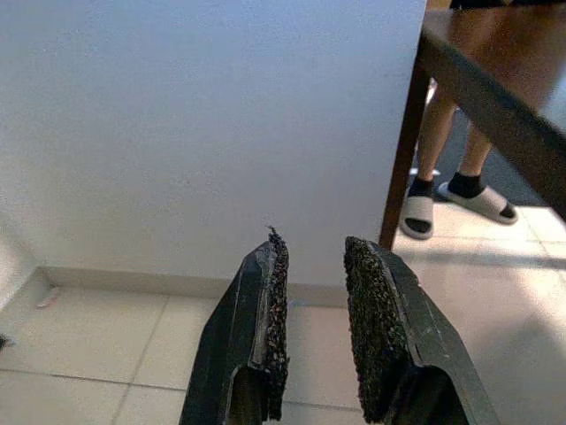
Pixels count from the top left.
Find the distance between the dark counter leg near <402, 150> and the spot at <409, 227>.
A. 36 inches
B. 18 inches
B. 18 inches
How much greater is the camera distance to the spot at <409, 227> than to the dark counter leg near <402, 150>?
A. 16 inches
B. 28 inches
A. 16 inches
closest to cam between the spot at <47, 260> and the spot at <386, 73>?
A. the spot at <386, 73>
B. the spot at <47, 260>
A. the spot at <386, 73>
